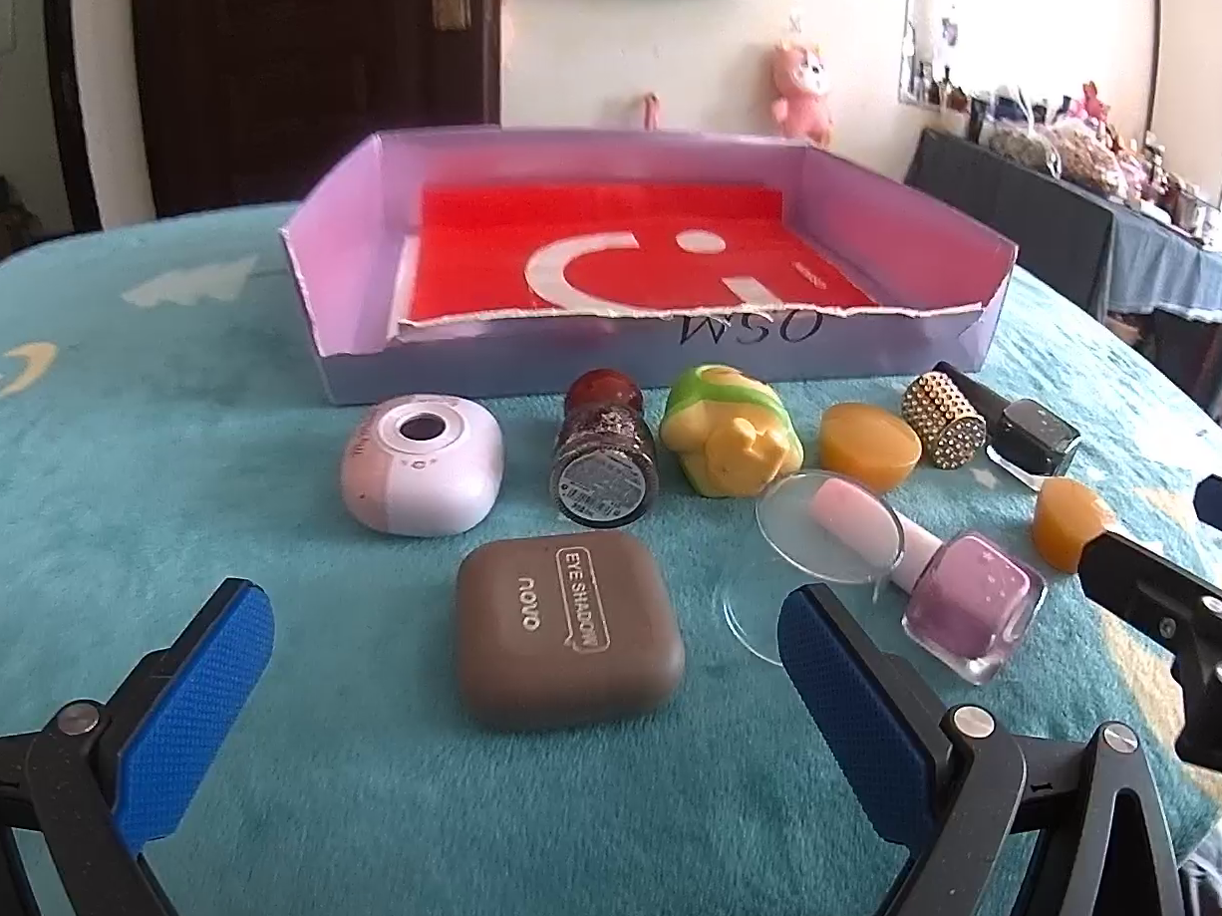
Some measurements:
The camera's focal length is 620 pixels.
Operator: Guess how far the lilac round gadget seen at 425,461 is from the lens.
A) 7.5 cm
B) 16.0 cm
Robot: B
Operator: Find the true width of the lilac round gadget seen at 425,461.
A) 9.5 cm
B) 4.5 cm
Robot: B
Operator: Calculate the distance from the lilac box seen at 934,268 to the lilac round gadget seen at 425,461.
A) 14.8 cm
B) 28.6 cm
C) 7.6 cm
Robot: B
